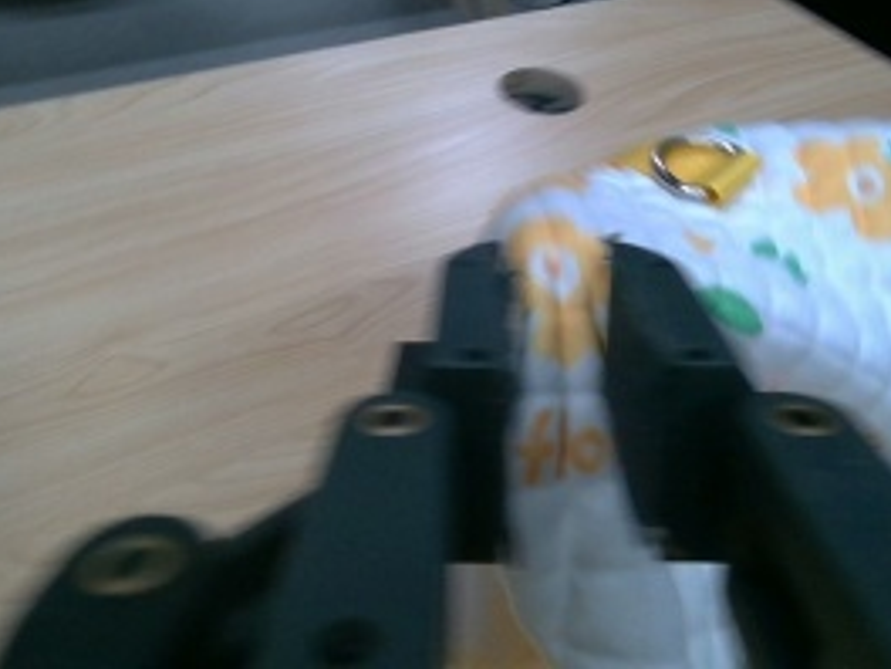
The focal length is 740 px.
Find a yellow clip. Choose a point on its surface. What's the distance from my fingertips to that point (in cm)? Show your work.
Where the fingertips would meet: pixel (542, 312), depth ~ 11.4 cm
Yellow clip: pixel (700, 167), depth ~ 16.5 cm
Ahead = object depth - fingertip depth = 16.5 - 11.4 = 5.1 cm
Right of the fingertips ~ 4.0 cm
Down from the fingertips ~ -2.9 cm
Distance = sqrt(ahead**2 + right**2 + down**2) = sqrt(5.1**2 + 4.0**2 + (-2.9)**2) = 7.1 cm
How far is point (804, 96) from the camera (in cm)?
44.6
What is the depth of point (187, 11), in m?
1.539
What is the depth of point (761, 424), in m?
0.068
